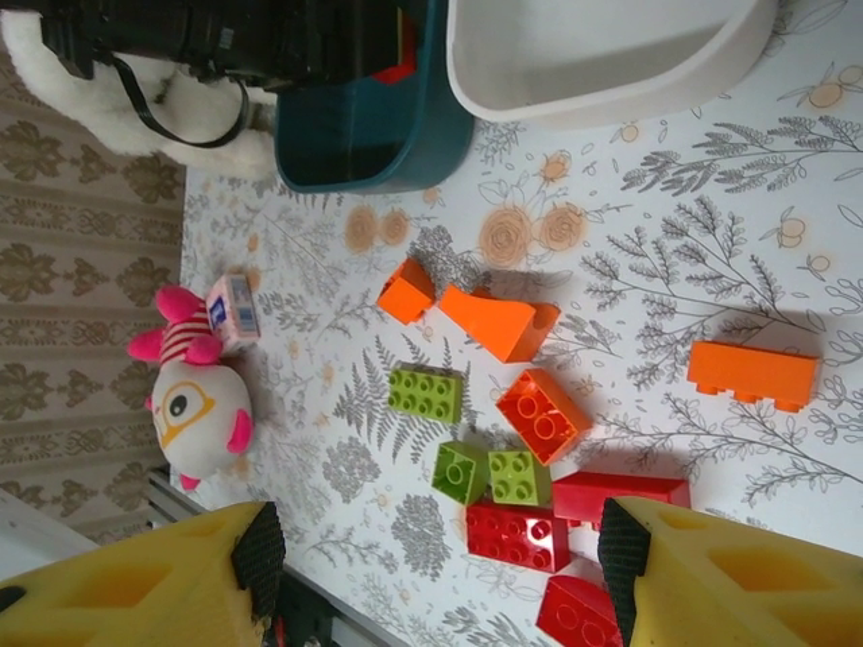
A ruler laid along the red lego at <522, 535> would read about 6.4 centimeters.
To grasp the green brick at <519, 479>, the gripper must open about 3.6 centimeters.
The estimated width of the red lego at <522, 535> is 3.5 centimeters.
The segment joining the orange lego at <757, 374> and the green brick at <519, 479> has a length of 14.6 centimeters.
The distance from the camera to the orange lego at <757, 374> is 22.4 centimeters.
